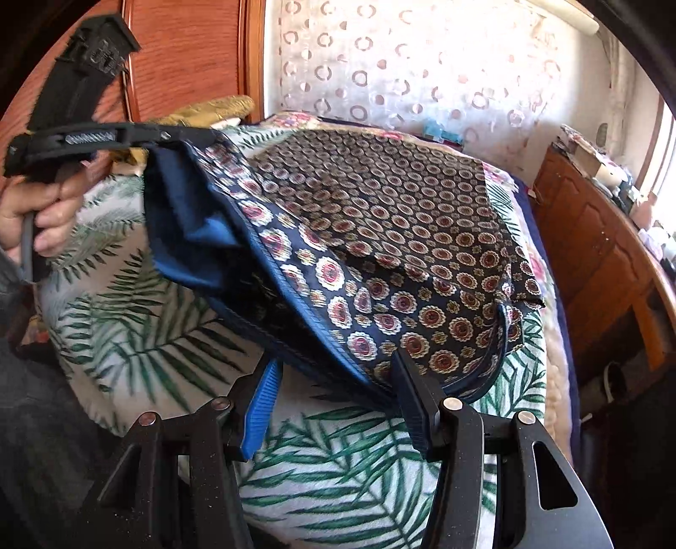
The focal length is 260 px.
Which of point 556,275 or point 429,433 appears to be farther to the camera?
point 556,275

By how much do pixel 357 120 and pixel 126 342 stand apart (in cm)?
229.7

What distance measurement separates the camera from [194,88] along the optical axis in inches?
29.28

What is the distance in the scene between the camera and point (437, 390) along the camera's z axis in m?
0.09

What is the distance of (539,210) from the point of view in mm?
1502

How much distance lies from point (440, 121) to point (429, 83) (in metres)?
0.34

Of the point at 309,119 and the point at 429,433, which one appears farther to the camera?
the point at 309,119

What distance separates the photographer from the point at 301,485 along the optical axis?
0.12m

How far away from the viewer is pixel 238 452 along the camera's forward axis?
0.200ft

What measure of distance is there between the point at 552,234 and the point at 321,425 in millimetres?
1927

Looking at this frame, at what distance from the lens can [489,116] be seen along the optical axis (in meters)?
1.45

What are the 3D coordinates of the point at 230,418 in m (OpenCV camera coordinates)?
(-0.034, 0.042, 0.071)

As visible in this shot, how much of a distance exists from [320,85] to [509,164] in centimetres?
171.9

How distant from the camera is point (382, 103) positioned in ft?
5.61

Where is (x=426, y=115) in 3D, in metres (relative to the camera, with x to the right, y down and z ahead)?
(0.717, -1.376, 1.663)

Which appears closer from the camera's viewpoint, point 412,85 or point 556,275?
point 556,275

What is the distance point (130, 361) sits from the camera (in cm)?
14.3
